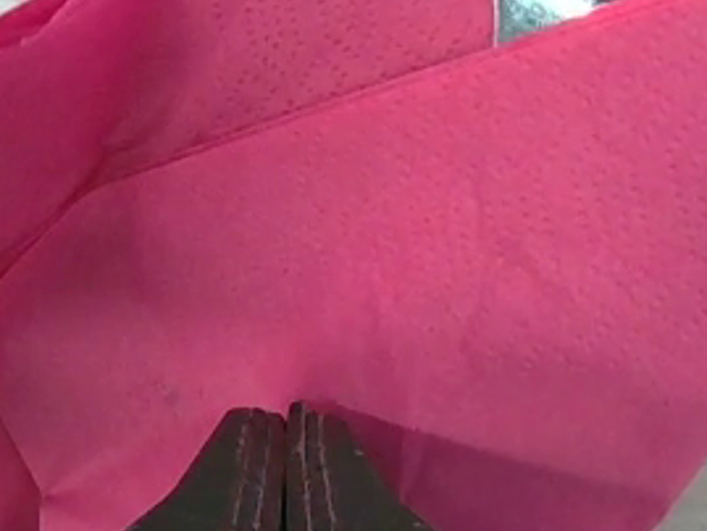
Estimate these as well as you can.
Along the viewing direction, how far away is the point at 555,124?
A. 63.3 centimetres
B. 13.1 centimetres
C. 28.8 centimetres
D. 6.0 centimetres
B

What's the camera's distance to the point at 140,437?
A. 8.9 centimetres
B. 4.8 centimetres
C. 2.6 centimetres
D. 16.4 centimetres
D

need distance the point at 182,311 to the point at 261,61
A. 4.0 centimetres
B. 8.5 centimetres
A

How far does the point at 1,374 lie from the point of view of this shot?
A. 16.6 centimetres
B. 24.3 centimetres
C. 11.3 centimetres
A

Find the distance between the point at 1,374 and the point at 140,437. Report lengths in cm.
2.6 centimetres

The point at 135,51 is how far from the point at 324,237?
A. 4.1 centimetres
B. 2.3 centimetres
A

